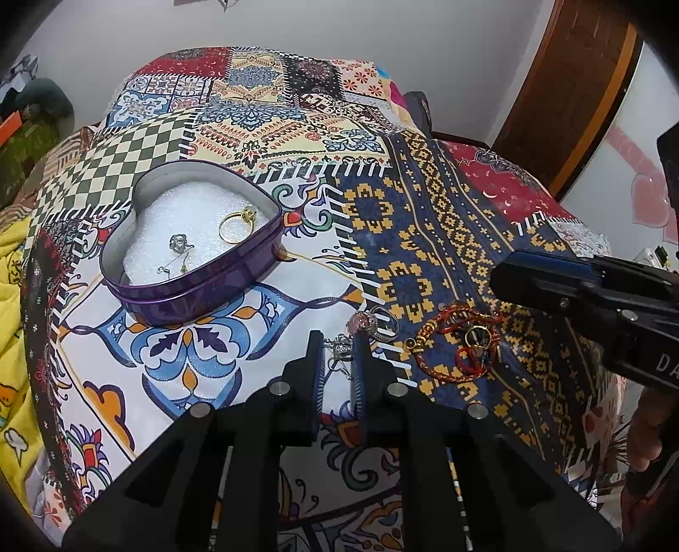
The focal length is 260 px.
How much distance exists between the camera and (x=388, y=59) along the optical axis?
110.1 centimetres

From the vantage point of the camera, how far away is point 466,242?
198 millimetres

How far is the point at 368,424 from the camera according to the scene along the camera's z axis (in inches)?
2.62

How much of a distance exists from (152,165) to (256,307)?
161 mm

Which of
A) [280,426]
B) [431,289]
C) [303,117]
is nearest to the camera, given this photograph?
[280,426]

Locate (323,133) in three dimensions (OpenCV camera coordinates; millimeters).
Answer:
(-16, -130, 216)

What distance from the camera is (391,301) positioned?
149 mm

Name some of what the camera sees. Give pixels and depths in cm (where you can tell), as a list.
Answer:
- purple heart-shaped tin [191, 292]: 10.3 cm
- wooden door [572, 85]
- pink-stone ring [374, 322]
- gold ring [236, 223]
- yellow blanket [10, 322]
- small silver earring [339, 352]: 12.5 cm

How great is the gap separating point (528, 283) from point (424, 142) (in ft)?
0.65

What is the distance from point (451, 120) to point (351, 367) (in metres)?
2.04

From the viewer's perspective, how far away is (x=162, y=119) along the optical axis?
0.597 ft

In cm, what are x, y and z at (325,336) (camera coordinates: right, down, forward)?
(-0.7, 3.1, 12.8)

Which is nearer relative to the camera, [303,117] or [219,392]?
[219,392]

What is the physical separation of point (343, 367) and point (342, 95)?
0.62 metres

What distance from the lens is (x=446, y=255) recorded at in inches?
7.39

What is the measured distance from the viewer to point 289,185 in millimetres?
178

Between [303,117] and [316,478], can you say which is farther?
[303,117]

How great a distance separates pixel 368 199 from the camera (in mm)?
191
